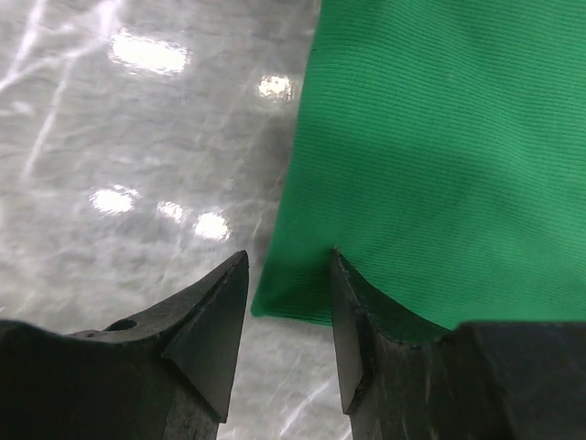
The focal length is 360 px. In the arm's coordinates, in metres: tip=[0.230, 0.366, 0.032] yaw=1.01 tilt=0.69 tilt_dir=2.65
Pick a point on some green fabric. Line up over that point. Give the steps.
Green fabric: pixel (438, 167)
Going straight down, the gripper lands at: (288, 258)
Offset right in the picture ≈ 0.060 m
Offset up in the picture ≈ 0.039 m
Picture right, in the arm's axes = (cos(yaw), sin(yaw)) = (cos(1.01), sin(1.01)) = (0.532, 0.847)
Picture up, in the arm's axes = (-sin(yaw), cos(yaw)) = (-0.847, 0.532)
Move = offset right * picture right + offset up * picture up = 0.060 * (0.532, 0.847) + 0.039 * (-0.847, 0.532) = (-0.001, 0.072) m
New position = tip + move = (0.230, 0.366) + (-0.001, 0.072) = (0.229, 0.438) m
Length of the move = sqrt((-0.001)^2 + 0.072^2) = 0.072 m
Lined up to begin with (within 0.02 m)? 0.072 >= 0.02, so no
